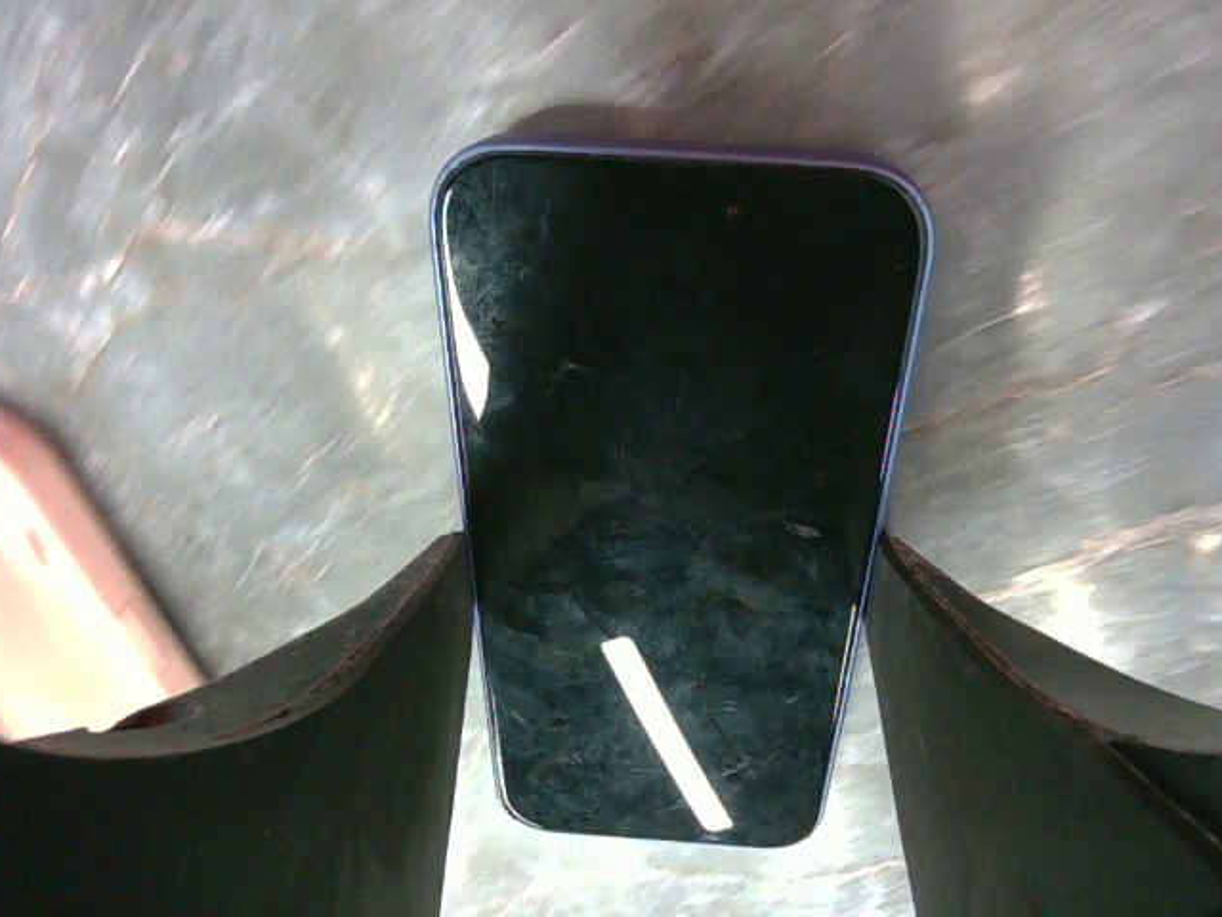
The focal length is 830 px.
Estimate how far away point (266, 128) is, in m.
0.130
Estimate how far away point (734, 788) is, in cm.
17.0
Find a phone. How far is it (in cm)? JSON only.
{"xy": [682, 287], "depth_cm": 12.2}
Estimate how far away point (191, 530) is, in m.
0.178
